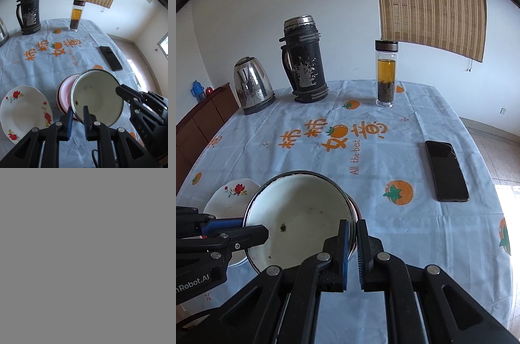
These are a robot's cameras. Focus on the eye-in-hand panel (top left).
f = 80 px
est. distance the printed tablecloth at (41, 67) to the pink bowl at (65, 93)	0.163 m
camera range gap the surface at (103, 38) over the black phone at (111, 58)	0.086 m
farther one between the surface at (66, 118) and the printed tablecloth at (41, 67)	the printed tablecloth at (41, 67)
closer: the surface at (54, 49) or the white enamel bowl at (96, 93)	the white enamel bowl at (96, 93)
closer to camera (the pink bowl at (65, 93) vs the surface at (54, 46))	the pink bowl at (65, 93)
